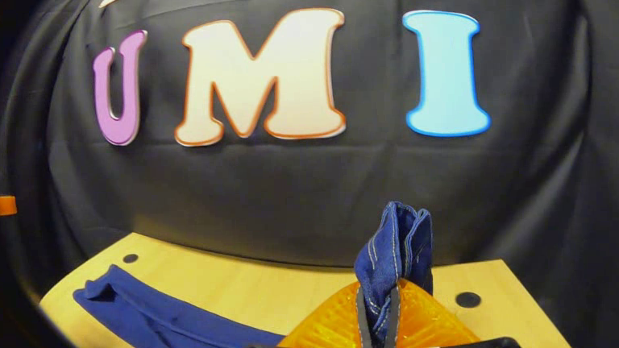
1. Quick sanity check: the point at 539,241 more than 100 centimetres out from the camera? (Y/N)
N
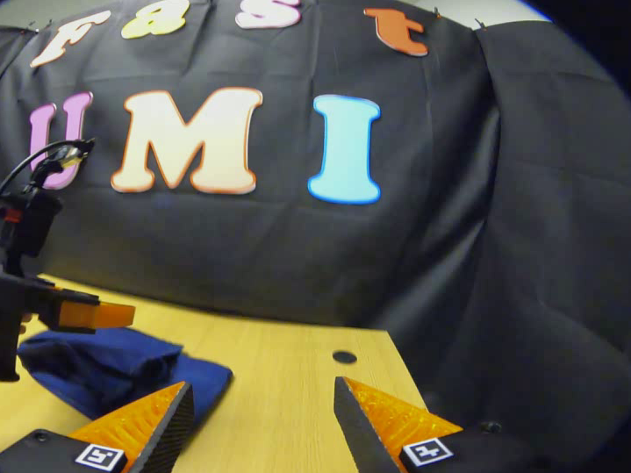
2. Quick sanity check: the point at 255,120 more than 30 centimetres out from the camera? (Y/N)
Y
